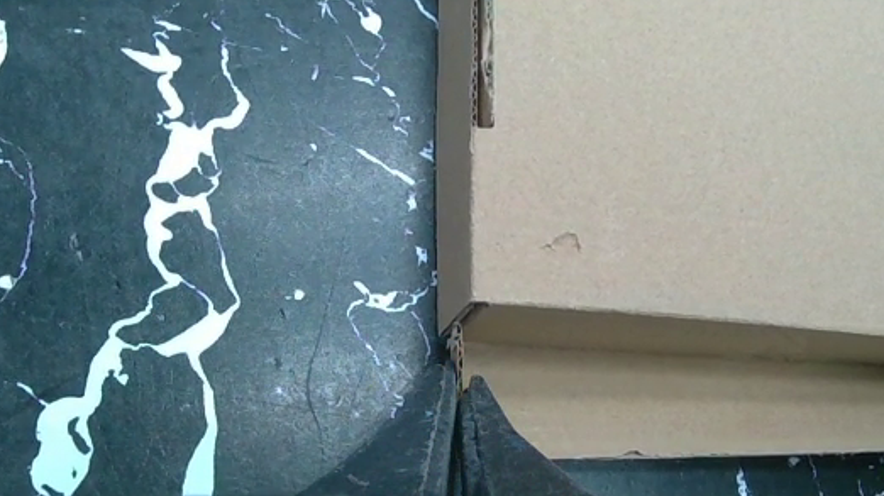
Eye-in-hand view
Would you say the cardboard seen at 745,158 is less than 200 millimeters from the gripper's fingertips? (yes/no)
Answer:
Yes
